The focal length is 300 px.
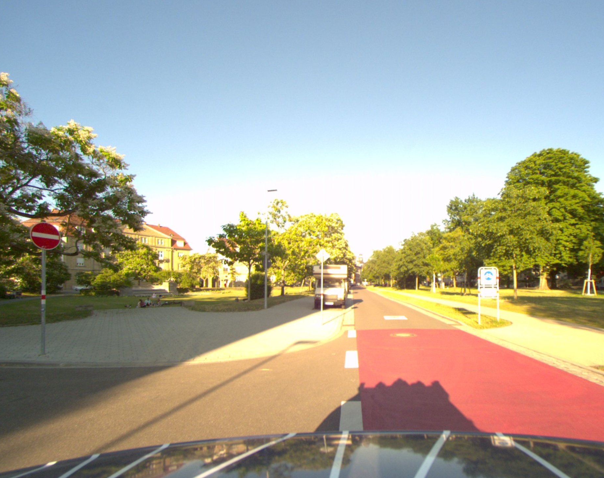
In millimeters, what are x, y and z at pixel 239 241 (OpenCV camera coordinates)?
(-3811, 293, 20372)

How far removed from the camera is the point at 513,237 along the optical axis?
1659 centimetres

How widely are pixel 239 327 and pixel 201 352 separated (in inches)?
147

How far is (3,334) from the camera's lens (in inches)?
417

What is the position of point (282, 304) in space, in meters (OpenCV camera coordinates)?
(-1.25, 4.67, 21.01)

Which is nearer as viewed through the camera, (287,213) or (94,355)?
(94,355)

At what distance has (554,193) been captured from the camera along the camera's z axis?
3472 cm

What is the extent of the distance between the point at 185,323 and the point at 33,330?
4.56 metres

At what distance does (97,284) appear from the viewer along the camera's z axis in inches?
2254

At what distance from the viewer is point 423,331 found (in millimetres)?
9677

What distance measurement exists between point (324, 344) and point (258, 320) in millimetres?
5312

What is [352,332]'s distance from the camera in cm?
1034

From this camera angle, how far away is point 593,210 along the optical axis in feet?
114

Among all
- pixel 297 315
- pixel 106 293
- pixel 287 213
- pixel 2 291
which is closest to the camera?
pixel 297 315

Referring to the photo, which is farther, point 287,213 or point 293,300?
point 287,213

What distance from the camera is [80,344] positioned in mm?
8939

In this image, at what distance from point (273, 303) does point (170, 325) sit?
31.3 ft

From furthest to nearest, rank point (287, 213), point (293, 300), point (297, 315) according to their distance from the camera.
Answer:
point (287, 213)
point (293, 300)
point (297, 315)

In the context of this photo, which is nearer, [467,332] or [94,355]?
[94,355]

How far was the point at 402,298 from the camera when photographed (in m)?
28.4

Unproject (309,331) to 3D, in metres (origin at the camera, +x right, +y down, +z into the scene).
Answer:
(0.33, 3.34, 10.52)

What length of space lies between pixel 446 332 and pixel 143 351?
9108mm

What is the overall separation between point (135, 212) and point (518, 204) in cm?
2038
